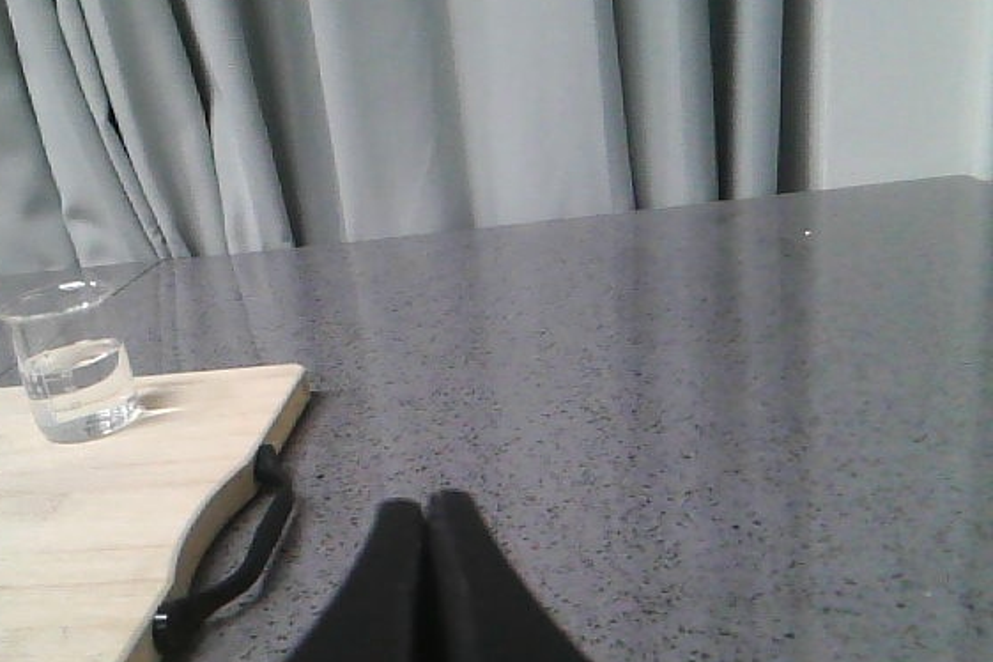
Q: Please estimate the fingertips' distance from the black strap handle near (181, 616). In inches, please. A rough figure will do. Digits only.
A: 7
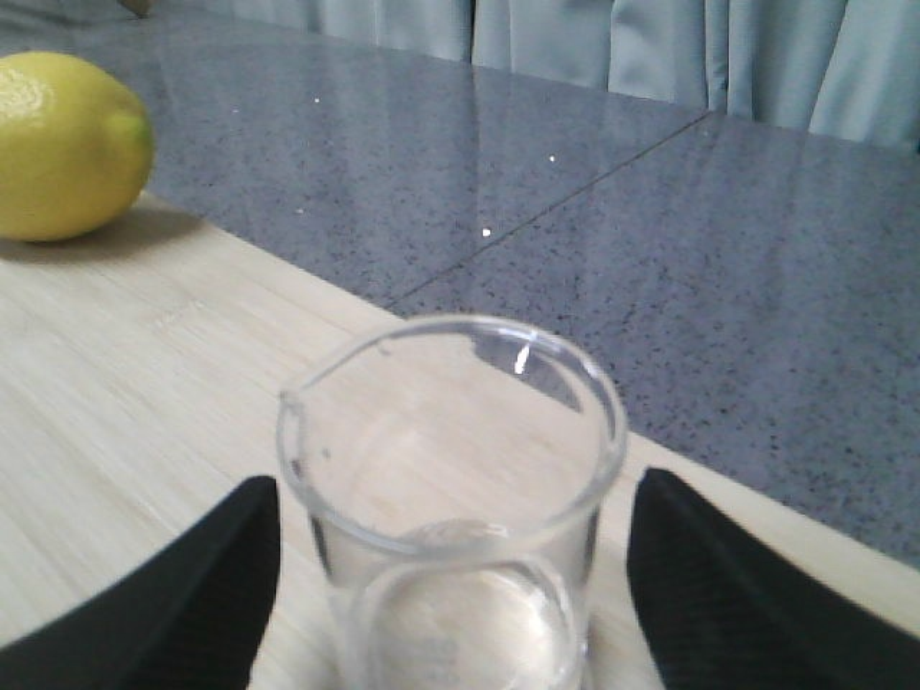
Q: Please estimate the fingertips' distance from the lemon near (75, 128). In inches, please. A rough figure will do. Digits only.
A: 8
